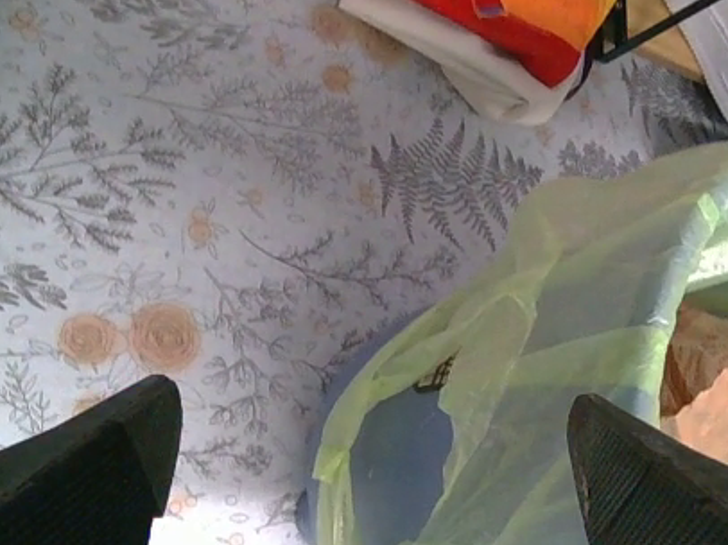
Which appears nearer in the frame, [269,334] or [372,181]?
[269,334]

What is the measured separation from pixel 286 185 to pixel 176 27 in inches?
4.37

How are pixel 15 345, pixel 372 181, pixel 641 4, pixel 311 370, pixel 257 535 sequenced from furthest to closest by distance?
pixel 641 4, pixel 372 181, pixel 311 370, pixel 257 535, pixel 15 345

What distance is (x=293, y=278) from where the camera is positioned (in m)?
0.433

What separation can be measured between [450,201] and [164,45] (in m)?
0.215

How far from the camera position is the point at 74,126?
0.385 meters

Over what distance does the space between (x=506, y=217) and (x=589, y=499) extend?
0.411 meters

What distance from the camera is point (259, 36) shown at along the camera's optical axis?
45.1 cm

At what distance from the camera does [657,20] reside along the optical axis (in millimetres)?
606

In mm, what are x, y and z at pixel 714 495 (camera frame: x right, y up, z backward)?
(45, -29, -86)

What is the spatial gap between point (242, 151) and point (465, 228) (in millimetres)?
170

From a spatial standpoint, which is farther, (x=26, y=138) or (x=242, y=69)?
(x=242, y=69)

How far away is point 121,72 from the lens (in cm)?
40.2

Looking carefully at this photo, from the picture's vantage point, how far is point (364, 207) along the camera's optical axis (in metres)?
0.468

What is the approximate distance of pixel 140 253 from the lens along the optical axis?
39.0 cm

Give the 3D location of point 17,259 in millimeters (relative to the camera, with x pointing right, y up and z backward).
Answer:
(-176, 7, -358)

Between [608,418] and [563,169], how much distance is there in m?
0.473

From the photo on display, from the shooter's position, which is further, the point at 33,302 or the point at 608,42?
the point at 608,42

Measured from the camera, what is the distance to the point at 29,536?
0.284 ft

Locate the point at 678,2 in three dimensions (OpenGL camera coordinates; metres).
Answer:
(0.269, 0.230, -0.603)

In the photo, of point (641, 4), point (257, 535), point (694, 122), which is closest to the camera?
point (257, 535)

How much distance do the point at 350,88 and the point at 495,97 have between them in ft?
0.354

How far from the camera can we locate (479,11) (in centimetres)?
48.1
